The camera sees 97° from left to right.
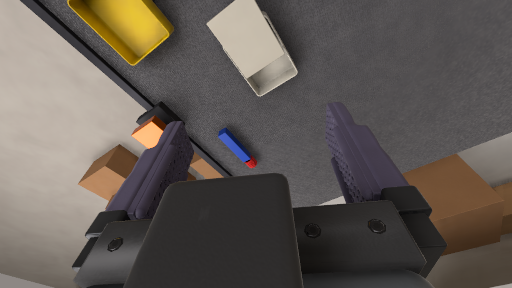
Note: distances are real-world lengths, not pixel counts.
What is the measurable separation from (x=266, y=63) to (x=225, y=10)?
14.2 cm

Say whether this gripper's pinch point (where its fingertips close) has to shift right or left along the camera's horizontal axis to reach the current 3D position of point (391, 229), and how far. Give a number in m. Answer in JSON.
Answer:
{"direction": "right", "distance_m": 0.038}

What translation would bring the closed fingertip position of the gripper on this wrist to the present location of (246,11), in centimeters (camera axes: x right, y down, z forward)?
(-1.9, -26.4, 31.4)

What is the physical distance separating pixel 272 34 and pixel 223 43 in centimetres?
11.0

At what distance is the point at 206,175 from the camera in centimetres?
171.5

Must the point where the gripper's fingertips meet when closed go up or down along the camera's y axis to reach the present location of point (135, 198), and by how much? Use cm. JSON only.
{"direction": "down", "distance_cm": 3.4}

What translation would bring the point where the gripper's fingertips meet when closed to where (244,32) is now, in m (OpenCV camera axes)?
(-0.025, -0.233, 0.340)

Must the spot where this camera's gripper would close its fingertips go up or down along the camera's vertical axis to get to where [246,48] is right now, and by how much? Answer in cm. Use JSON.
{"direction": "up", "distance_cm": 20.7}

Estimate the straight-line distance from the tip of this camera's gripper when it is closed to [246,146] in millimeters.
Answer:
631

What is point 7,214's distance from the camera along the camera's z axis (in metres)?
2.416

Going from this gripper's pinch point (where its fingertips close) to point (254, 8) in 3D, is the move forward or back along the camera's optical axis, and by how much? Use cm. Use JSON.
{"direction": "forward", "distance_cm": 31.1}

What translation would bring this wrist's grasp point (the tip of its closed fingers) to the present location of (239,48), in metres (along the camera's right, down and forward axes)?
(-0.037, -0.207, 0.361)

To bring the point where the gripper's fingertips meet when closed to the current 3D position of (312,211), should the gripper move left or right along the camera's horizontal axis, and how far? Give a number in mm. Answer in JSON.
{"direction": "right", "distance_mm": 18}

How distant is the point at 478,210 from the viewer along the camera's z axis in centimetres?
93.4

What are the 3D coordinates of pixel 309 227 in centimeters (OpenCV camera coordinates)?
(1.6, 2.4, 6.7)

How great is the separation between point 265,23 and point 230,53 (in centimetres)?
10.0

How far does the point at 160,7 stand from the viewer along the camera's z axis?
1.681 ft

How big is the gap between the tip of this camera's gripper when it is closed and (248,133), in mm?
594

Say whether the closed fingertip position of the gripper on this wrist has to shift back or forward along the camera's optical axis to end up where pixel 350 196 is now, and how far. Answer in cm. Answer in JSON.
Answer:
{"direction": "back", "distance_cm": 4.5}

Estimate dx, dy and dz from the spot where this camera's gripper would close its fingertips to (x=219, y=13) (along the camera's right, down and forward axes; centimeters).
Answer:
(-7.5, -26.0, 31.5)
